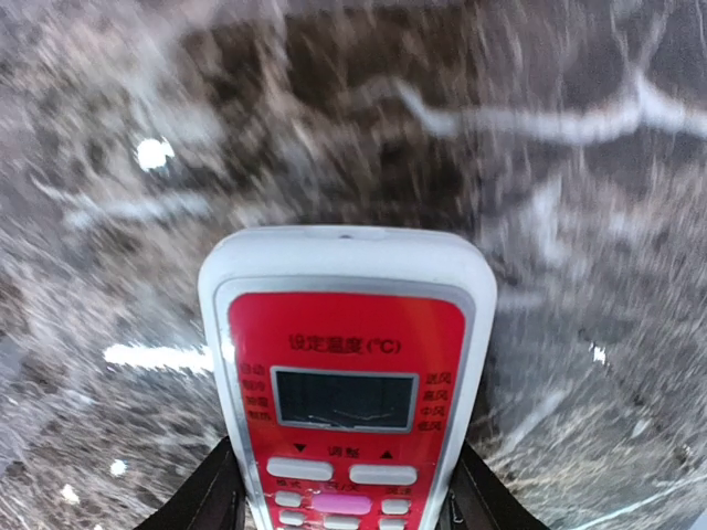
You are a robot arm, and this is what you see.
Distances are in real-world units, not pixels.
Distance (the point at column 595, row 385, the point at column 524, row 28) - 9.6cm.
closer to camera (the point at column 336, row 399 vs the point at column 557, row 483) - The point at column 336, row 399.
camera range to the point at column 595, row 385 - 9.0cm.
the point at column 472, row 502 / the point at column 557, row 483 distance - 7.1cm.
